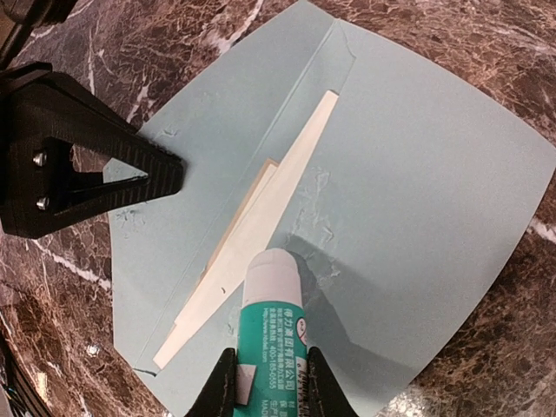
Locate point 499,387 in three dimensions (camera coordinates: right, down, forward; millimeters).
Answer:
(94, 74, 82)

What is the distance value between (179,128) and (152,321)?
10.2 centimetres

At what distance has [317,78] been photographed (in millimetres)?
117

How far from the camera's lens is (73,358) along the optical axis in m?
0.18

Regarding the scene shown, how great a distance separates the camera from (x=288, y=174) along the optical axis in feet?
0.39

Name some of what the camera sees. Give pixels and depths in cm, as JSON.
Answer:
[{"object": "teal glue stick", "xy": [271, 326], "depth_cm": 8.6}, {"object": "white letter", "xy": [261, 221], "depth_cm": 12.2}]

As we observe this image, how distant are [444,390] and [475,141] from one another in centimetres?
10.0

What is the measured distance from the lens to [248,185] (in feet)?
0.41

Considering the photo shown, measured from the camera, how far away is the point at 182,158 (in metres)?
0.13

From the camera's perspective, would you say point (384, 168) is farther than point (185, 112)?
No

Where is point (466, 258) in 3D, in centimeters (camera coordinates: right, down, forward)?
(7.2, 1.8, 9.2)

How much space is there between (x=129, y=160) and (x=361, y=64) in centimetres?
10.4

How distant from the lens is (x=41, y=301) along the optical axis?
203 mm

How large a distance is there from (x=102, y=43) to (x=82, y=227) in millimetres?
144

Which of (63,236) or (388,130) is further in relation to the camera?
(63,236)

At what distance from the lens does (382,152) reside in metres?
0.11

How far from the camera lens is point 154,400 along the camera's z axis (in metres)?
0.15

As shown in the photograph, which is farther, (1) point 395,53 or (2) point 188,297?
(2) point 188,297
